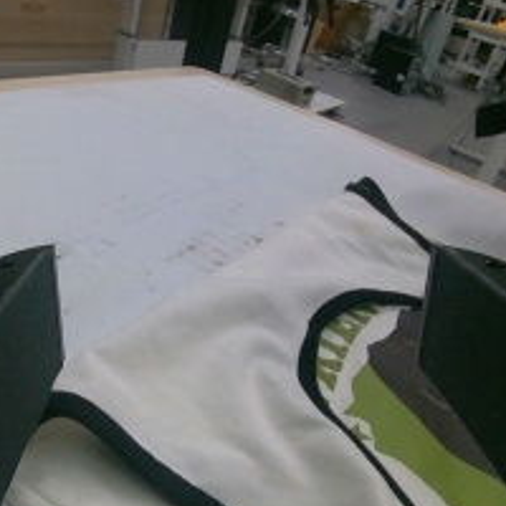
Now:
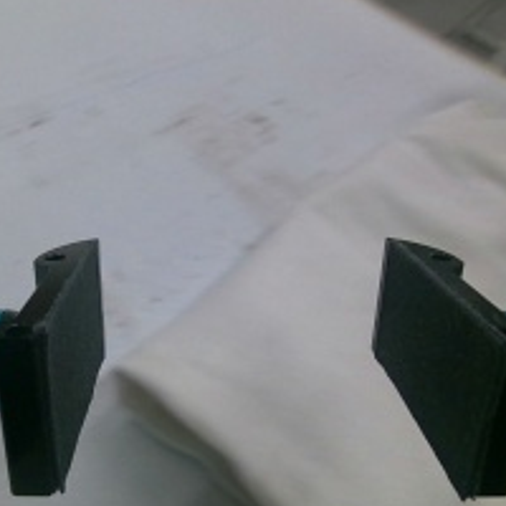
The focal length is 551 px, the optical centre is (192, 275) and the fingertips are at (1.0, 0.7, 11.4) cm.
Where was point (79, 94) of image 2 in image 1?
[96, 229]
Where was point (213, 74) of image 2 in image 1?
[217, 203]
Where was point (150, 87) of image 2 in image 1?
[160, 218]
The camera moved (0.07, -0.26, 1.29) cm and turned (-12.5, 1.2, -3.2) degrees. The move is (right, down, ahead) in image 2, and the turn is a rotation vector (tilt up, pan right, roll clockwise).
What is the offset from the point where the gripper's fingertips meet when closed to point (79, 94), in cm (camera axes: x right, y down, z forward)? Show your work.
Match in image 1: (96, 229)
Lens distortion: small
Without the rotation = (96, 229) rotated by (12.5, -1.2, 3.2) degrees = (86, 97)
Disparity in x = 86 − 79 = 7 px, too small to triangulate
Depth ≈ 27.7 cm
Right of the camera = (x − centre x) × depth ÷ focal length = (79 − 192) × 27.7 ÷ 551 = -5.7 cm
Down from the camera = (y − centre y) × depth ÷ focal length = (94 − 275) × 27.7 ÷ 551 = -9.1 cm
Offset = (right, down, depth) − fingertips = (-5.7, -9.1, 27.7) − (1.0, 0.7, 11.4) = (-6.7, -9.8, 16.3) cm
Between the fingers? no
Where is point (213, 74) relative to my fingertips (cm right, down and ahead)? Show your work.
Match in image 1: (217, 203)
Lens distortion: small
Without the rotation = (217, 203) rotated by (12.5, -1.2, 3.2) degrees = (214, 77)
Disparity in y = 77 − 74 = 3 px, too small to triangulate
Depth ≈ 33.7 cm
Right of the camera = (x − centre x) × depth ÷ focal length = (213 − 192) × 33.7 ÷ 551 = 1.3 cm
Down from the camera = (y − centre y) × depth ÷ focal length = (74 − 275) × 33.7 ÷ 551 = -12.3 cm
Offset = (right, down, depth) − fingertips = (1.3, -12.3, 33.7) − (1.0, 0.7, 11.4) = (0.3, -13.0, 22.3) cm
Between the fingers? no
